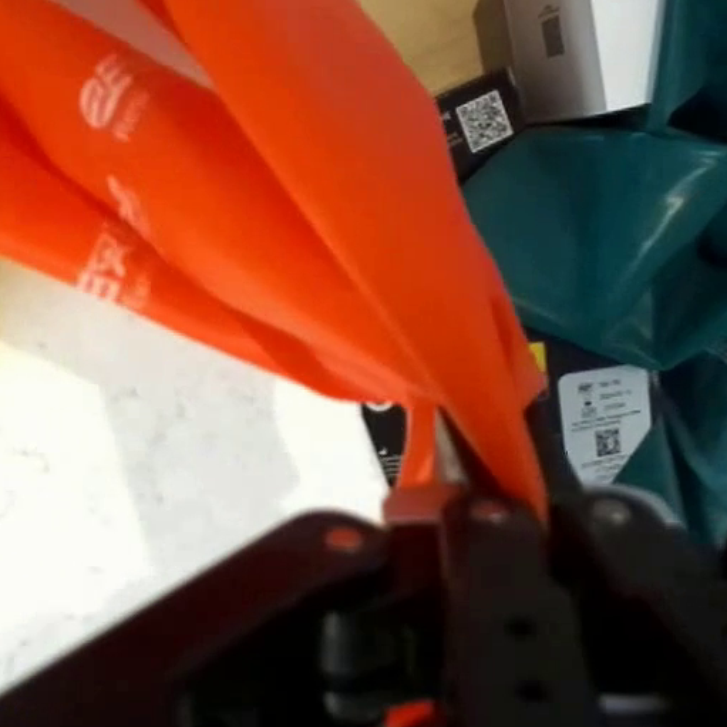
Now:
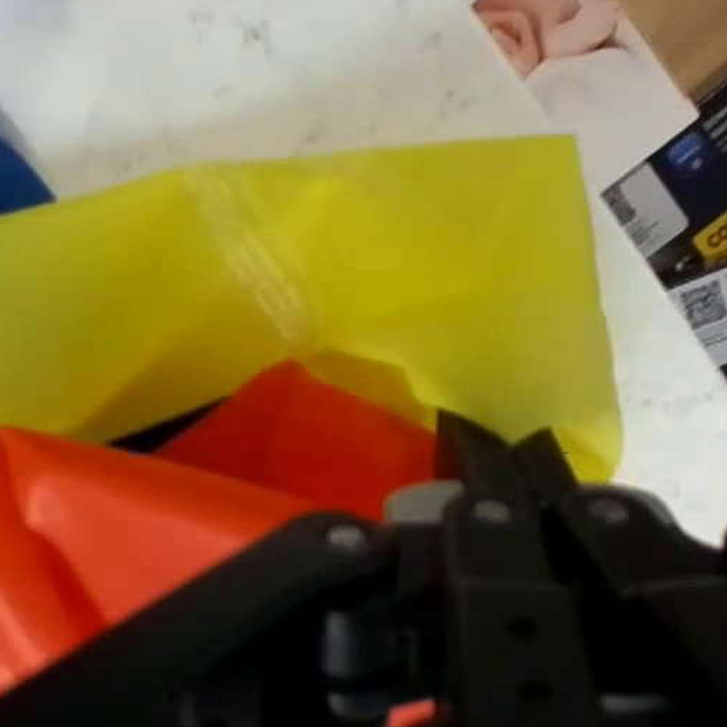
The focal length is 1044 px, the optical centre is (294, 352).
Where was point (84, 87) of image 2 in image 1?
out of view
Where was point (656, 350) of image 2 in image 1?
hidden
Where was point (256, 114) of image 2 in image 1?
out of view
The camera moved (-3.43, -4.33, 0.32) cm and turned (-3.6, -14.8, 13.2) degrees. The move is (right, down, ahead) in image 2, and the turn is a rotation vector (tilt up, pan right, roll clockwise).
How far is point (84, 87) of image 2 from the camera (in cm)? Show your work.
In image 1: out of view, so can't triangulate
Depth by eye: about 23.4 cm
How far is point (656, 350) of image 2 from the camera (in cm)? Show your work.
In image 1: hidden, so can't triangulate
Depth by eye: about 24.4 cm
